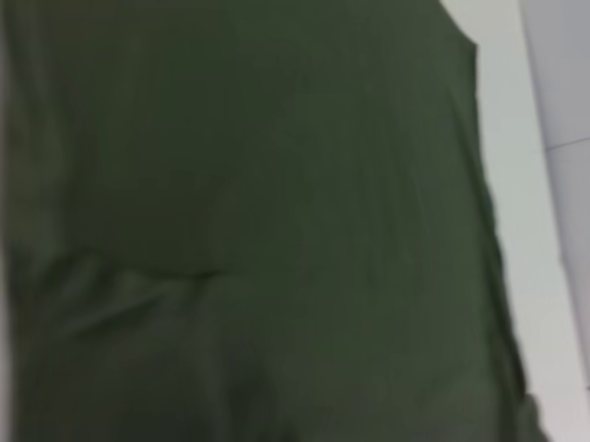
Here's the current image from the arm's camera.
what is distance of point (157, 126) to the camera
A. 13.9 inches
B. 9.2 inches
-> B.
How far does point (517, 37) lie from the point of view of this shot?
A. 120.5 inches
B. 19.6 inches
C. 65.7 inches
D. 35.9 inches
-> D.
So how far away from us is point (186, 347) in this picture?
A. 4.2 inches
B. 8.6 inches
-> B.
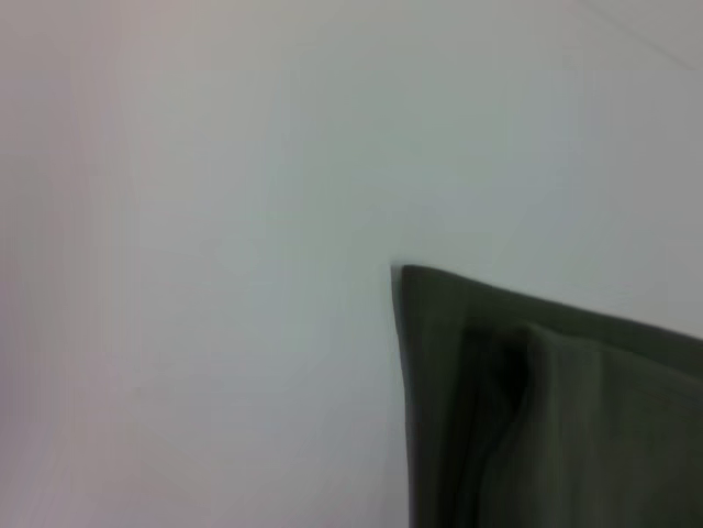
what is distance of point (156, 296) to the camera
A. 3.8 inches
B. 7.5 inches
C. 5.3 inches
D. 2.7 inches
-> B.
How far does point (363, 487) lie from the point of view of this shot?
A. 8.1 inches
B. 16.6 inches
-> A.
So how far away from us is point (231, 392) in this picture?
A. 21.6 inches
B. 7.6 inches
C. 12.8 inches
D. 4.5 inches
-> B.
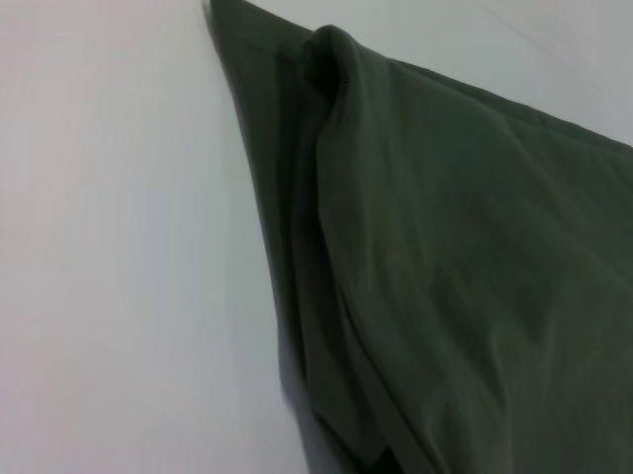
what is distance of point (73, 35) to the camera
A. 20.4 inches
B. 12.8 inches
C. 8.1 inches
-> C.
How far does point (213, 92) lie from the point of view of this shot?
A. 1.6 inches
B. 9.3 inches
C. 2.9 inches
D. 5.2 inches
-> B.
So how far away from us is point (195, 149) in this picture?
A. 18.3 inches
B. 8.6 inches
C. 4.1 inches
D. 38.9 inches
-> B.
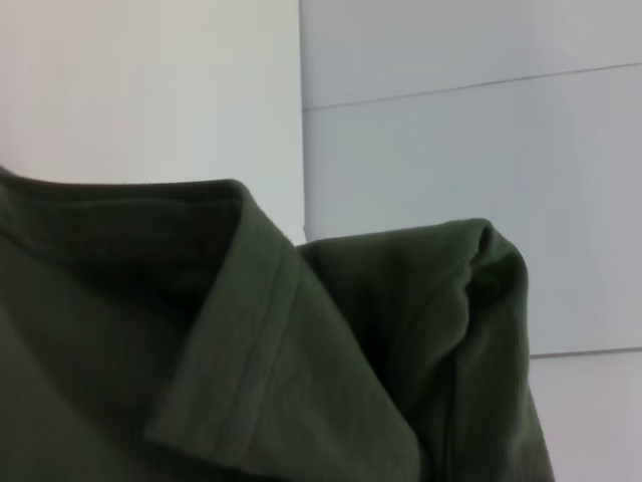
what is distance of point (79, 79) to the camera
A. 22.0 inches
B. 10.3 inches
-> B.
How far does point (270, 93) lie from the point of view of this shot?
A. 52.1 inches
B. 25.7 inches
-> B.
So how far away from us is point (82, 76) in this picture?
A. 10.4 inches
B. 5.7 inches
C. 3.2 inches
-> A.
